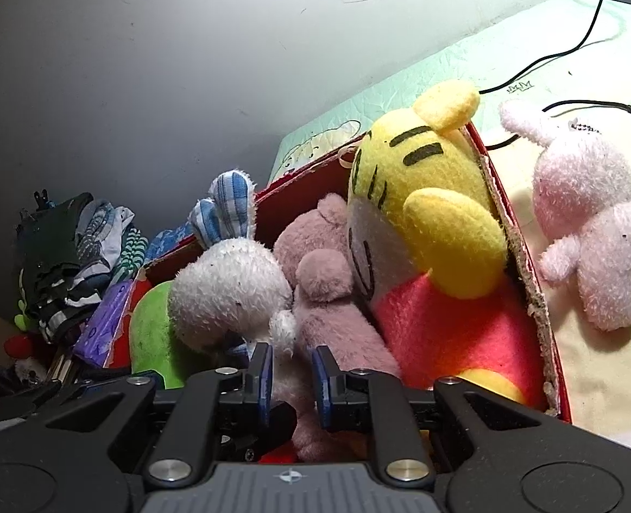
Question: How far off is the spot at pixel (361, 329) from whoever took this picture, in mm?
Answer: ~185 millimeters

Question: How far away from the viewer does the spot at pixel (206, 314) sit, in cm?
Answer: ~22.2 centimeters

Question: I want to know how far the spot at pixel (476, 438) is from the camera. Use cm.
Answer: ~6.4 centimeters

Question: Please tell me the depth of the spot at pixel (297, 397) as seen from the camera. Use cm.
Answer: ~21.6 centimeters

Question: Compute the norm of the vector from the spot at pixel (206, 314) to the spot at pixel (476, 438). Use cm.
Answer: ~18.3 centimeters

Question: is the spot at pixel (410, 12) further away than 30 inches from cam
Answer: No

